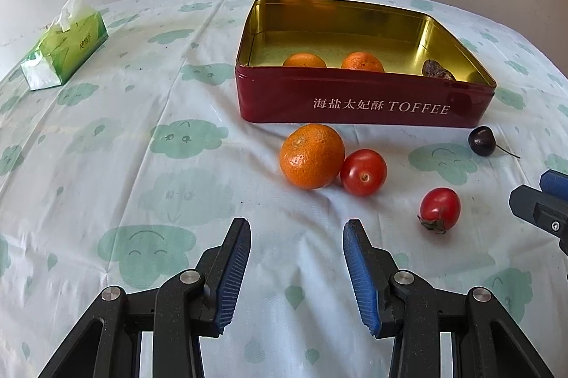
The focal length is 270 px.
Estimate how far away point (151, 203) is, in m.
0.17
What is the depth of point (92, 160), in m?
0.18
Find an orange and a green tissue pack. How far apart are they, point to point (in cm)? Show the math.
Orange: at (312, 156), depth ≈ 15.8 cm
Green tissue pack: at (77, 32), depth ≈ 27.0 cm
Difference across the image ≈ 37.7 cm
Depth difference = 27.0 − 15.8 = 11.2 cm
Distance = √(difference across the image² + depth difference²) = √(37.7² + 11.2²) = 39.3 cm
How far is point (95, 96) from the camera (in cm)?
24.2
